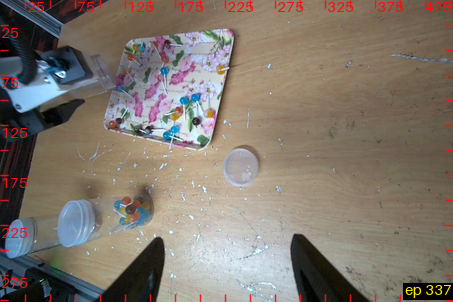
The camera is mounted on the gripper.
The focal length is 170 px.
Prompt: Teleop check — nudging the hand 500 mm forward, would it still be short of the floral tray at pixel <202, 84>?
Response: no

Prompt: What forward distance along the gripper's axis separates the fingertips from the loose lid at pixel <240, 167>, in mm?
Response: Looks like 165 mm.

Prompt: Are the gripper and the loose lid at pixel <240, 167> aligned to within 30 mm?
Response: no

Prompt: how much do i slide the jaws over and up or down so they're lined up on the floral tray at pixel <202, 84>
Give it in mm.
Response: 46 mm left and 45 mm up should do it.

